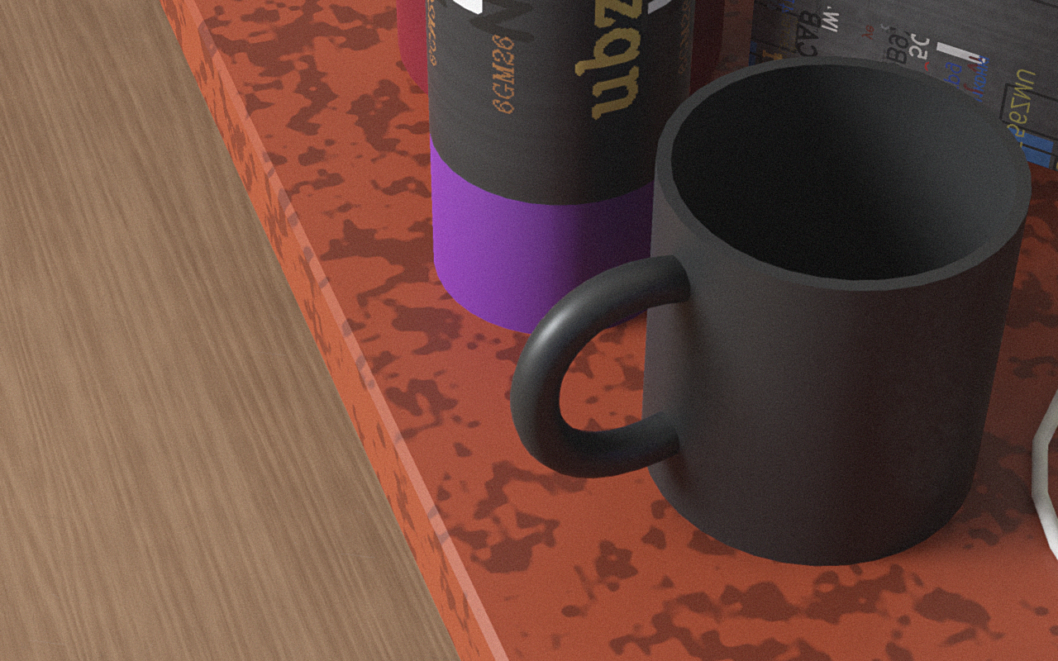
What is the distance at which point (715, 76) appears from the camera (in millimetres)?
606

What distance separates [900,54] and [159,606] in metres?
0.902

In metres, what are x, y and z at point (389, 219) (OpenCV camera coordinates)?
(-0.035, -0.028, 0.561)

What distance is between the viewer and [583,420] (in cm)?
51.0

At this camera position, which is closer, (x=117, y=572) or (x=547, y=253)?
(x=547, y=253)

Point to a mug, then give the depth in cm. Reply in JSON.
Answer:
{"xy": [794, 360], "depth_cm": 44.0}

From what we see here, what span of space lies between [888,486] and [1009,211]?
2.41 inches

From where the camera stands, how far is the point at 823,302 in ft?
1.403

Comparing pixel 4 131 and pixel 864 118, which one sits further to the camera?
pixel 4 131

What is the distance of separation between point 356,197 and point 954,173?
0.526 feet

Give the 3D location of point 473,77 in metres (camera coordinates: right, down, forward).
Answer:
(-0.012, -0.055, 0.488)

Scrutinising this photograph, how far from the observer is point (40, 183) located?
1687 millimetres

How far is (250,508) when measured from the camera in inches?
56.95

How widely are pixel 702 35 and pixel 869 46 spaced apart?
43mm

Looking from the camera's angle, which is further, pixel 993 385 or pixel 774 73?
pixel 993 385

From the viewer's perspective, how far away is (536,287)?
52.1 centimetres

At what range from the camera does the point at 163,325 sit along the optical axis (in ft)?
5.161

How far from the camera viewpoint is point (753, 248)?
510 mm
